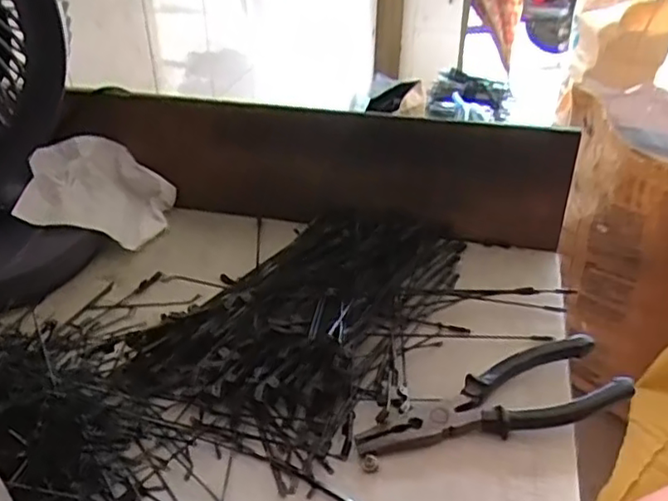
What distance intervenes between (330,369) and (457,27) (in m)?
2.055

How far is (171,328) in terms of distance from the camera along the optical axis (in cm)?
46.6

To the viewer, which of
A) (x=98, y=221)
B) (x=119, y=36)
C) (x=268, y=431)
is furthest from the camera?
(x=119, y=36)

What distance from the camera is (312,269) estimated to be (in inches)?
19.25

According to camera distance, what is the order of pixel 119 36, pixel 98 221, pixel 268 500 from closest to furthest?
pixel 268 500
pixel 98 221
pixel 119 36

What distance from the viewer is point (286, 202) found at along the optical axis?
23.24 inches

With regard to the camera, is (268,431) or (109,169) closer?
(268,431)

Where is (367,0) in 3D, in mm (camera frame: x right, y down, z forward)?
(107, -805, 2049)

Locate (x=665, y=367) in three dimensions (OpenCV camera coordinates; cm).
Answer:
(58.6, 20.6, 110.7)

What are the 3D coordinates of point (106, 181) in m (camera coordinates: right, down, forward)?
(-0.213, -0.065, 0.605)

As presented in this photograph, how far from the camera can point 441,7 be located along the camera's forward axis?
7.367ft

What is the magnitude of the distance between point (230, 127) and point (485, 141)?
0.726 feet

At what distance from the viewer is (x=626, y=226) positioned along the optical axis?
1.068 metres

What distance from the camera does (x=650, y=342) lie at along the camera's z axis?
1.207m

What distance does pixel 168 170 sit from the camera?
1.988 feet

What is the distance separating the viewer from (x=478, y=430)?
0.401m

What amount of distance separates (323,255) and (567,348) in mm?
195

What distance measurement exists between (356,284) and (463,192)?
0.480ft

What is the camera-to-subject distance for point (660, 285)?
1115mm

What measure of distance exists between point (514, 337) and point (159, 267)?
29.8 cm

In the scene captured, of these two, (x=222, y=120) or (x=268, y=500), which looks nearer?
(x=268, y=500)

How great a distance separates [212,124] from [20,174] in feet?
0.577

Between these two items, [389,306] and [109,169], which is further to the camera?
[109,169]
